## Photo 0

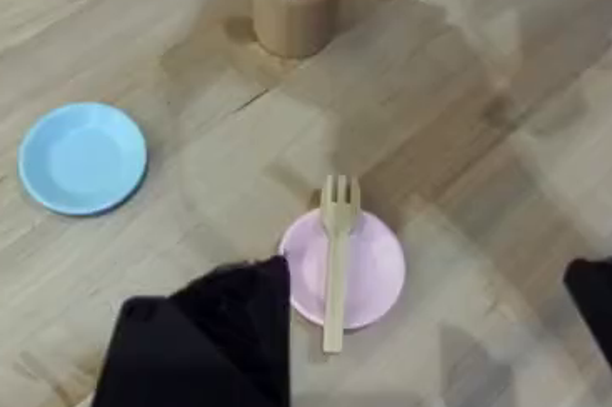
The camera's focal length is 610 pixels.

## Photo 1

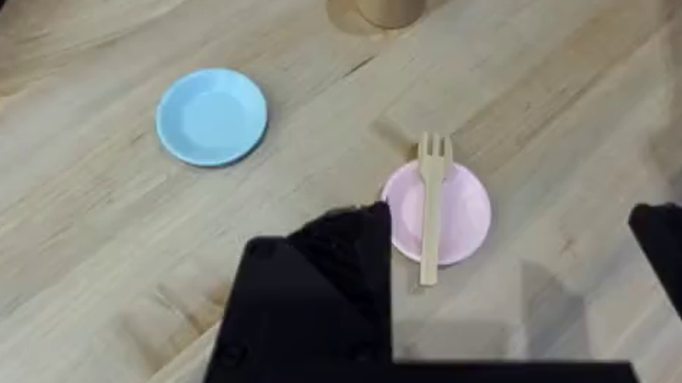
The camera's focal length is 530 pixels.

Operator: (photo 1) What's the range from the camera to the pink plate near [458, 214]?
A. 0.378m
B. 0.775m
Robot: A. 0.378m
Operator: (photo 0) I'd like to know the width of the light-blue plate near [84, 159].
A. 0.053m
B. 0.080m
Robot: B. 0.080m
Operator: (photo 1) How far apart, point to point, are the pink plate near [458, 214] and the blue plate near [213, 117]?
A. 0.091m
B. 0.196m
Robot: B. 0.196m
